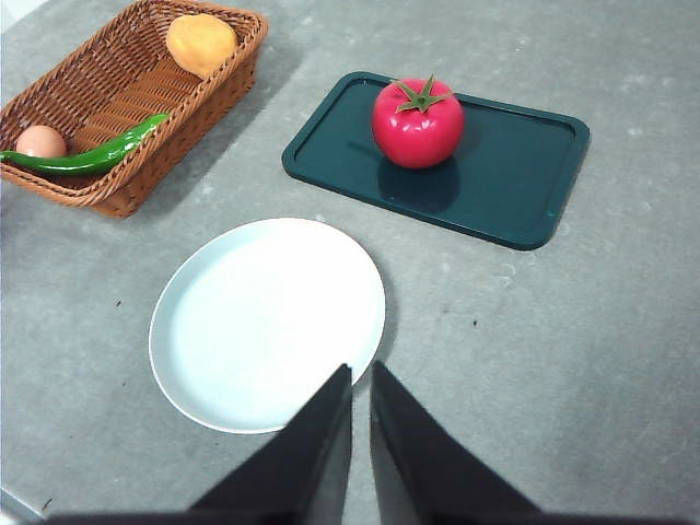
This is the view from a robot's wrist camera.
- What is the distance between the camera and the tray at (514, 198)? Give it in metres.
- The depth is 0.435 m.
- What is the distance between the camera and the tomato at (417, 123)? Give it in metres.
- The depth is 0.423 m.
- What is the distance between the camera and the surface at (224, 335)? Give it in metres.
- The depth is 0.388 m.
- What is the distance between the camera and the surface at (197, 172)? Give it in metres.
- The depth is 0.502 m.
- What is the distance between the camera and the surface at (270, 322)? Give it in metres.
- The depth is 0.391 m.
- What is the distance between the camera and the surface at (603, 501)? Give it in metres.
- The depth is 0.303 m.
